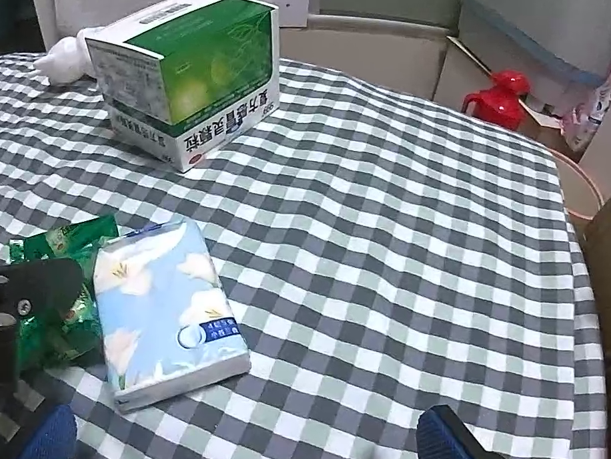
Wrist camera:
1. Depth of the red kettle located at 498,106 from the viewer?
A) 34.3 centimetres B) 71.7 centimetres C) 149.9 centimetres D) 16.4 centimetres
B)
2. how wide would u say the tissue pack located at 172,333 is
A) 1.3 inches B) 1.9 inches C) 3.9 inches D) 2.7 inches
B)
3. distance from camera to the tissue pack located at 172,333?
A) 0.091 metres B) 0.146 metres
B)
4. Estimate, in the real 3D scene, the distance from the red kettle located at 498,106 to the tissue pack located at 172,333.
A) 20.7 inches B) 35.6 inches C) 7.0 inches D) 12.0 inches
B)
